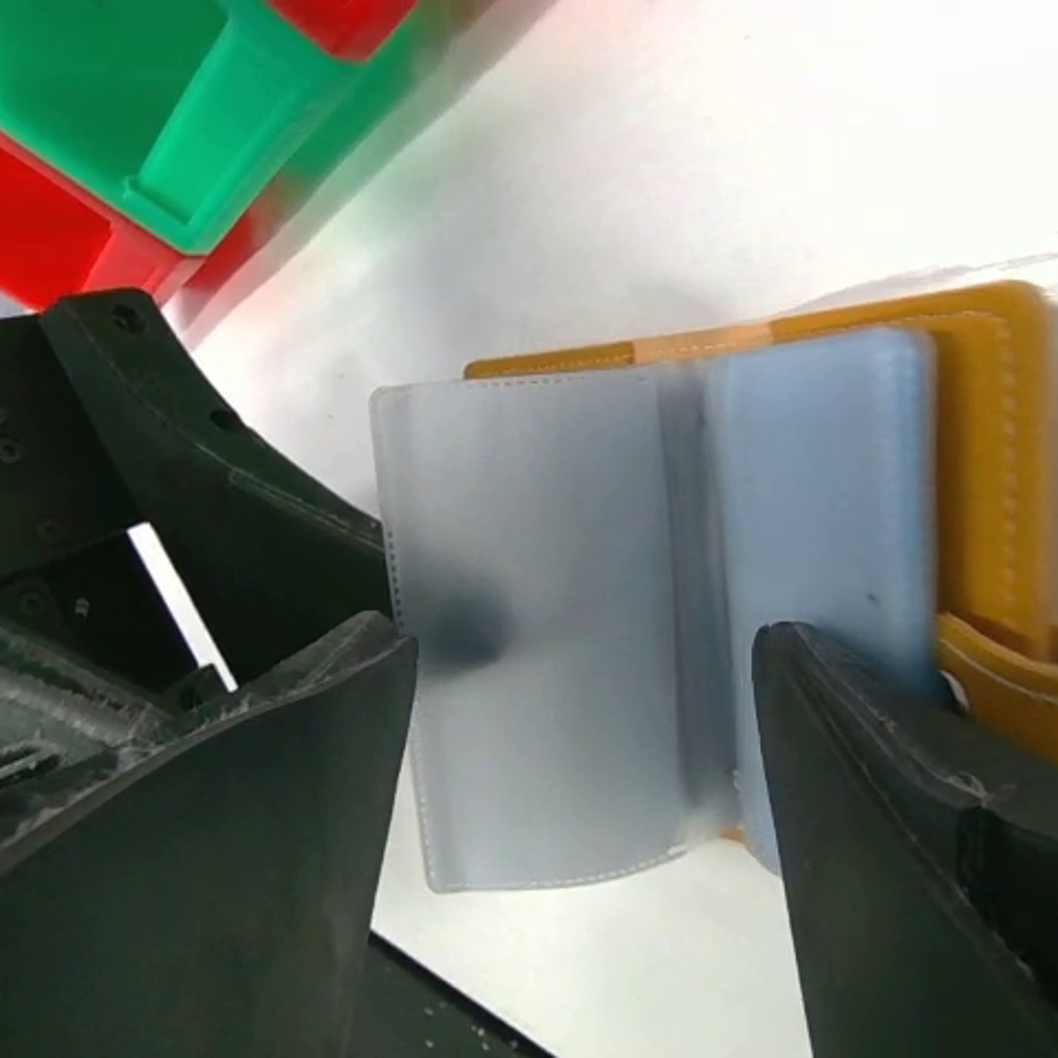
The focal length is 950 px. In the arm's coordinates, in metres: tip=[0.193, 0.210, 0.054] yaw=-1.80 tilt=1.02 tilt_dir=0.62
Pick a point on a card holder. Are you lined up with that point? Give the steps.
Card holder: at (651, 508)
Going straight down, the gripper lands at: (654, 617)
Error right in the image ≈ -0.005 m
Error up in the image ≈ 0.017 m
Image right, in the arm's axes = (cos(yaw), sin(yaw)) = (cos(-1.80), sin(-1.80)) = (-0.227, -0.974)
Image up, in the arm's axes = (-sin(yaw), cos(yaw)) = (0.974, -0.227)
Move = error right × image right + error up × image up = -0.005 × (-0.227, -0.974) + 0.017 × (0.974, -0.227) = (0.018, 0.001) m
Goal = tip + move = (0.193, 0.210) + (0.018, 0.001) = (0.211, 0.211) m
Distance to move = √(0.018² + 0.001²) = 0.018 m
Lined up (within 0.02 m)? 0.018 < 0.02, so yes
